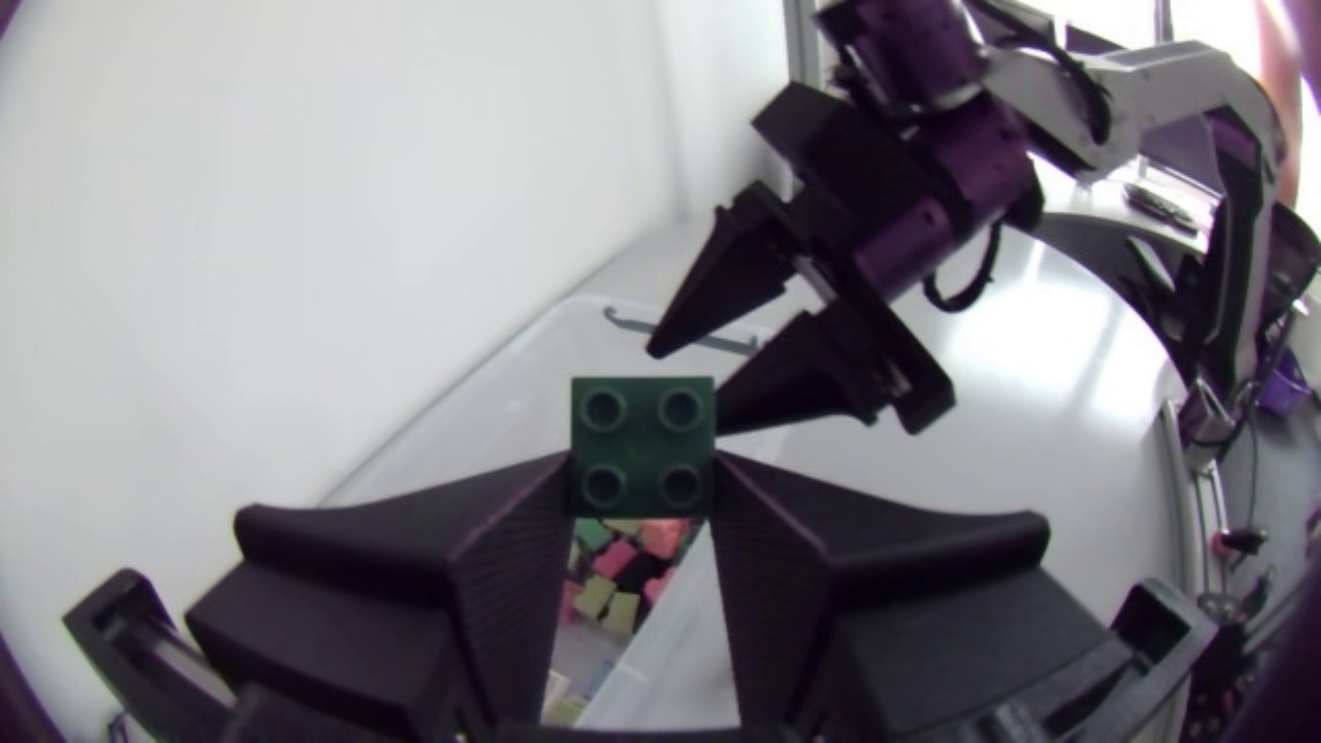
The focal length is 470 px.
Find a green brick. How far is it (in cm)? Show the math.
Pixel: (645, 415)
Opposite edges: (572, 448), (713, 448)
Size in the image = 713 - 572 = 141 px
Physical size ~ 3.0 cm
Depth = focal length * physical size / size in the image = 470 * 3.0 / 141 = 10.0 cm
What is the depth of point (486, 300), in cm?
61.2
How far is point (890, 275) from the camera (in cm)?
16.2
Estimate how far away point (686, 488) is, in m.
0.096
